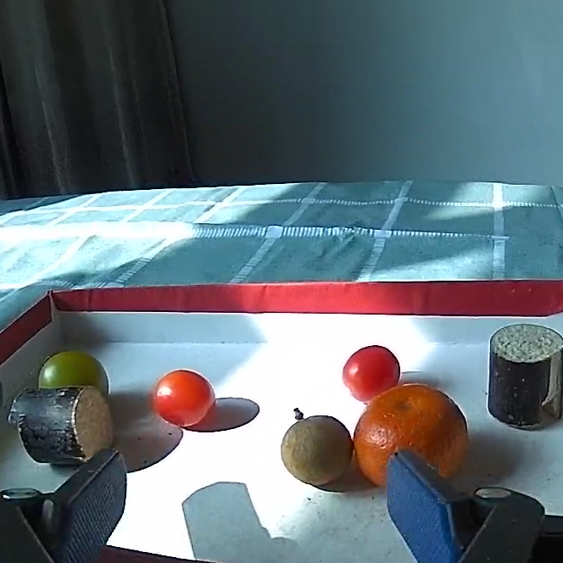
The width of the brown longan at pixel (317,449) is 2.8 centimetres.
Measured point to point, the green tomato at pixel (71,373) and the brown longan at pixel (317,449) are 12.6 centimetres apart.
